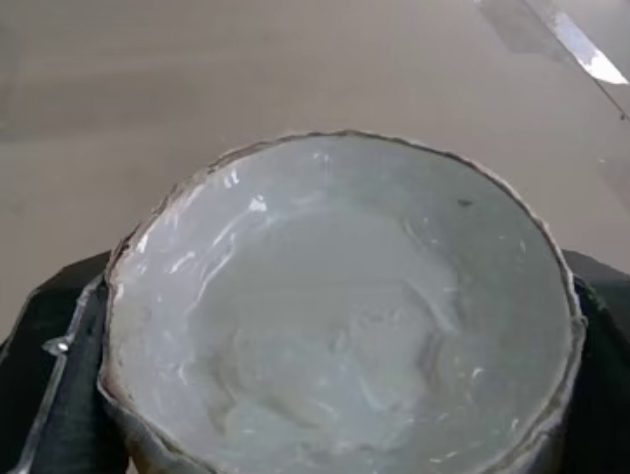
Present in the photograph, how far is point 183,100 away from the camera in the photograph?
0.40 meters

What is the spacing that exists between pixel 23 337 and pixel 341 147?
48 millimetres

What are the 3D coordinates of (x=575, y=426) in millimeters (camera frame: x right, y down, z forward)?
(28, 20, 77)

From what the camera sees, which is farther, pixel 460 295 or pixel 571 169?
pixel 571 169

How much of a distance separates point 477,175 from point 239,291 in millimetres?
34

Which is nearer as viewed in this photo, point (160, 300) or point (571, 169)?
point (160, 300)

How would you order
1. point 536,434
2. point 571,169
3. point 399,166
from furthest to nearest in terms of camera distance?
point 571,169 → point 399,166 → point 536,434

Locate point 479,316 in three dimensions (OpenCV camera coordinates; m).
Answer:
(0.018, 0.009, 0.079)

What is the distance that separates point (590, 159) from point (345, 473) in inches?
13.85

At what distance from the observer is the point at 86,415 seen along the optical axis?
68 mm

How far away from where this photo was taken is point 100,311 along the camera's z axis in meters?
0.08

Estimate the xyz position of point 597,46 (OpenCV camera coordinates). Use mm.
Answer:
(187, -127, 464)

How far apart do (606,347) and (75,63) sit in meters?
0.41

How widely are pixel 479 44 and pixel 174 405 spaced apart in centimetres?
43.5

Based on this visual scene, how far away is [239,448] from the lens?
0.223 feet

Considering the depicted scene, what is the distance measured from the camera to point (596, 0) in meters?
0.51

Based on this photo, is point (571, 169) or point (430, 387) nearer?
point (430, 387)

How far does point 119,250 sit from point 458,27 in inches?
17.15

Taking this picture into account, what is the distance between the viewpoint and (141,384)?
7.1cm

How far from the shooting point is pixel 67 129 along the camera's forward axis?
0.37m

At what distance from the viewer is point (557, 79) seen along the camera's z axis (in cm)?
43.4

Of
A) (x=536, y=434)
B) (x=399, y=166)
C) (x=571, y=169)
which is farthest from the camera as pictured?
(x=571, y=169)

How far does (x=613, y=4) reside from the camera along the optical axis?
0.51 m
